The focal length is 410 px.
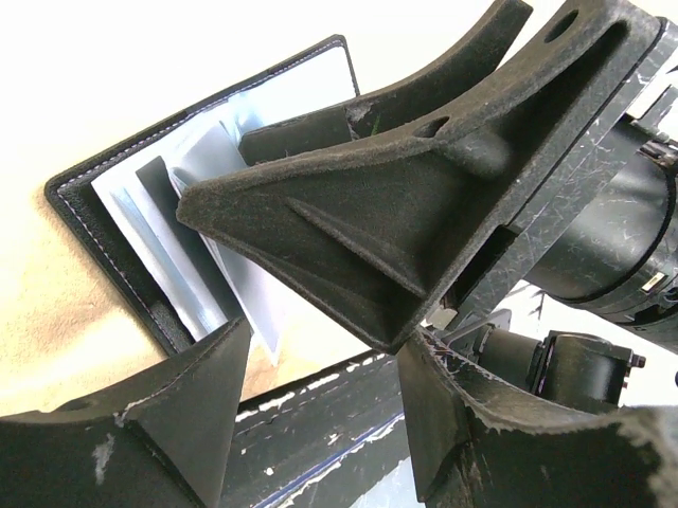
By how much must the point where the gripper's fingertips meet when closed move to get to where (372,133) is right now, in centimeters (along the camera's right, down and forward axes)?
(1.9, -7.4, 1.6)

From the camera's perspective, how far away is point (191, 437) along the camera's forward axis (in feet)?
0.291

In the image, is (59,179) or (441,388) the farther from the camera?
(59,179)

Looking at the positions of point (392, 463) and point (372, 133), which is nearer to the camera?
point (372, 133)

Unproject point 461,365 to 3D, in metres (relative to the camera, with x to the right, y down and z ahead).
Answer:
(0.027, 0.025, 0.096)

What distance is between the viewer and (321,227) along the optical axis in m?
0.119

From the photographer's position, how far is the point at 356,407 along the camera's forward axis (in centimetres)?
29.1

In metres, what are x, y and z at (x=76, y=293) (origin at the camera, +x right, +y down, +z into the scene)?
(-0.092, 0.012, 0.140)

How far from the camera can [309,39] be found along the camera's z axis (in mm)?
201

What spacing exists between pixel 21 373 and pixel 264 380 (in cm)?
11.2

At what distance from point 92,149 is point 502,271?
0.137m

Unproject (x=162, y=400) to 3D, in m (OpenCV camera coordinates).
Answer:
(-0.034, 0.026, 0.075)

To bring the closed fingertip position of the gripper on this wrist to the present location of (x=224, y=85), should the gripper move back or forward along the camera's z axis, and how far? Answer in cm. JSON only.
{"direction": "forward", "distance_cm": 2.1}

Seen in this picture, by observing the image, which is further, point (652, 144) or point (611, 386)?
point (611, 386)

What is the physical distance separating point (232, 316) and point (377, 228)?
104 mm

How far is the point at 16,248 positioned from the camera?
4.90 inches

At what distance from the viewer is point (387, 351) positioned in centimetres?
12.8

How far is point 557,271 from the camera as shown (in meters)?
0.134

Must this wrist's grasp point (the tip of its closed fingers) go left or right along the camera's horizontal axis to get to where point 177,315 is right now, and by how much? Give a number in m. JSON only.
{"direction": "left", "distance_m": 0.062}

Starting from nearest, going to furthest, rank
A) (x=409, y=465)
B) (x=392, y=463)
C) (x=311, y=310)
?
(x=311, y=310) → (x=392, y=463) → (x=409, y=465)

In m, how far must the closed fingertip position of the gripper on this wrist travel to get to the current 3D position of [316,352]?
0.109

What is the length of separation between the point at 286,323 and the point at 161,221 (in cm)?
9.2

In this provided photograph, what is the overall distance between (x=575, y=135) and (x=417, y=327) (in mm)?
67

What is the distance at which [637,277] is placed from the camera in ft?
0.419

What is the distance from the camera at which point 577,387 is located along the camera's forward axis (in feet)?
1.185

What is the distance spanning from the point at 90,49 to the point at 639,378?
0.433 meters

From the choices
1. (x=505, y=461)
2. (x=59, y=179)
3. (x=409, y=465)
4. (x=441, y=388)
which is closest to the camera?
(x=505, y=461)
